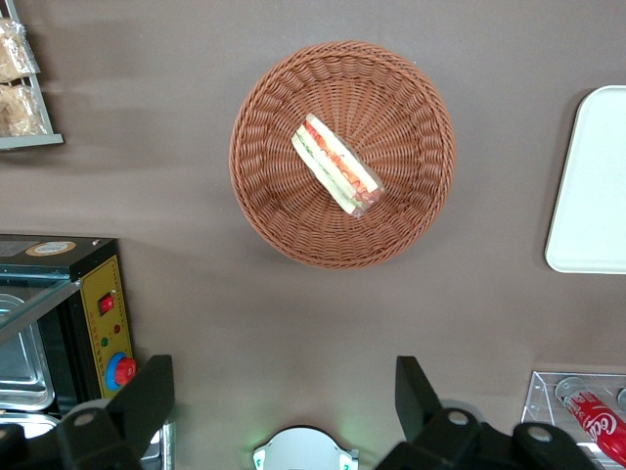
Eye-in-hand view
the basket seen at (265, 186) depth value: 55 cm.
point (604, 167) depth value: 53 cm.
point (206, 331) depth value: 65 cm.
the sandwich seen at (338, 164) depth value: 45 cm.
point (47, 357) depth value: 51 cm.
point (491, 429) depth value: 11 cm.
